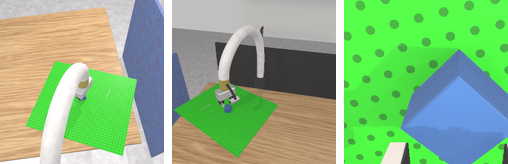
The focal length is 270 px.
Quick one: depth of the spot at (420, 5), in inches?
5.4
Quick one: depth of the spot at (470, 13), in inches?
5.3
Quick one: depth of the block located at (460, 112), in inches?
4.8
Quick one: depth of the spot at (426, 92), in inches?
5.4
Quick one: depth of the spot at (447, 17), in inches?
5.4
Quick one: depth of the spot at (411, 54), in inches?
5.9
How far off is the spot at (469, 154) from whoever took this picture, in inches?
5.2
